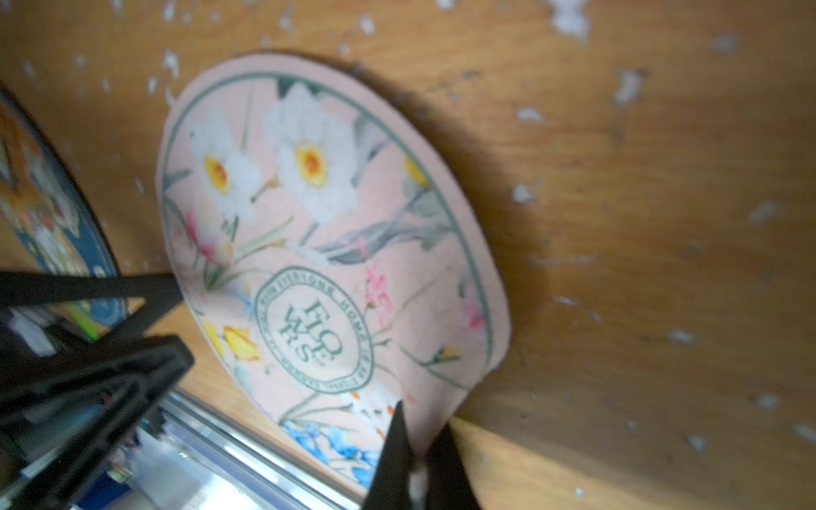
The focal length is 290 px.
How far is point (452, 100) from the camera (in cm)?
6.0
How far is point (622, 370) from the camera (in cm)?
6.6
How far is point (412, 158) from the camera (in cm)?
6.4
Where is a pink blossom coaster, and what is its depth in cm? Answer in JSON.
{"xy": [335, 270], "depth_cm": 8.7}
